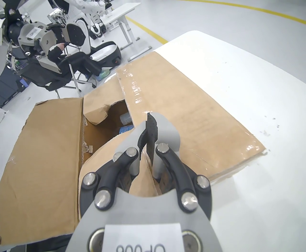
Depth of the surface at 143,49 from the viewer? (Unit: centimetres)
Its depth is about 204.6 cm.
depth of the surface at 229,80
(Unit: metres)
0.348 m from the camera.
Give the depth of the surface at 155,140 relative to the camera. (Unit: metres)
Estimated at 0.099 m.
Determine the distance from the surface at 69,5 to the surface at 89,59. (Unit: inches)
approx 28.1 in
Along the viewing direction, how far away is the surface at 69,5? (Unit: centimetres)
Somewhere near 139.0 cm.
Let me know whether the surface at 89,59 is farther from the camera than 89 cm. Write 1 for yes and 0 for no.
1
